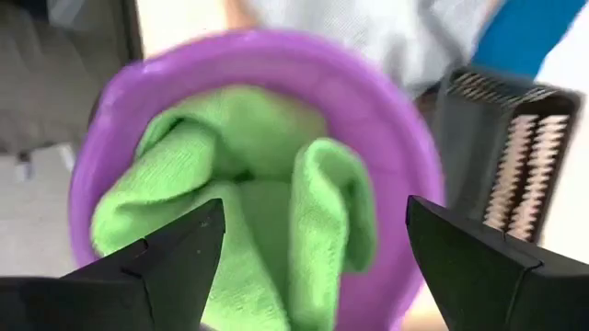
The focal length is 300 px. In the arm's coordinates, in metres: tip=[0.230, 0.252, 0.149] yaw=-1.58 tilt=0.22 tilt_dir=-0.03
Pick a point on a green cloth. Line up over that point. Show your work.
Green cloth: at (234, 147)
Where the gripper would land: (316, 195)
Offset right in the picture ≈ -0.044 m
Offset up in the picture ≈ 0.019 m
Picture right, in the arm's axes = (cos(yaw), sin(yaw)) = (cos(-1.58), sin(-1.58)) = (-0.009, -1.000)
Picture up, in the arm's axes = (-sin(yaw), cos(yaw)) = (1.000, -0.009)
Move = offset right × picture right + offset up × picture up = -0.044 × (-0.009, -1.000) + 0.019 × (1.000, -0.009) = (0.019, 0.044) m
Goal = tip + move = (0.230, 0.252) + (0.019, 0.044) = (0.249, 0.296) m
Length of the move = √(0.019² + 0.044²) = 0.048 m
Lined up to begin with (within 0.02 m)? 0.048 ≥ 0.02, so no
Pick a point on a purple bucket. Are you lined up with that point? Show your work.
Purple bucket: at (287, 62)
Where the gripper would land: (316, 195)
Offset right in the picture ≈ -0.014 m
Offset up in the picture ≈ 0.060 m
Picture right, in the arm's axes = (cos(yaw), sin(yaw)) = (cos(-1.58), sin(-1.58)) = (-0.009, -1.000)
Picture up, in the arm's axes = (-sin(yaw), cos(yaw)) = (1.000, -0.009)
Move = offset right × picture right + offset up × picture up = -0.014 × (-0.009, -1.000) + 0.060 × (1.000, -0.009) = (0.060, 0.013) m
Goal = tip + move = (0.230, 0.252) + (0.060, 0.013) = (0.290, 0.265) m
Length of the move = √(0.060² + 0.013²) = 0.061 m
Lined up (within 0.02 m)? 0.061 ≥ 0.02, so no
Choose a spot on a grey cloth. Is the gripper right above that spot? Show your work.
Grey cloth: at (414, 36)
Where the gripper would land: (316, 195)
Offset right in the picture ≈ 0.092 m
Offset up in the picture ≈ 0.106 m
Picture right, in the arm's axes = (cos(yaw), sin(yaw)) = (cos(-1.58), sin(-1.58)) = (-0.009, -1.000)
Picture up, in the arm's axes = (-sin(yaw), cos(yaw)) = (1.000, -0.009)
Move = offset right × picture right + offset up × picture up = 0.092 × (-0.009, -1.000) + 0.106 × (1.000, -0.009) = (0.105, -0.093) m
Goal = tip + move = (0.230, 0.252) + (0.105, -0.093) = (0.335, 0.159) m
Length of the move = √(0.105² + (-0.093)²) = 0.140 m
Lined up (within 0.02 m)? 0.140 ≥ 0.02, so no
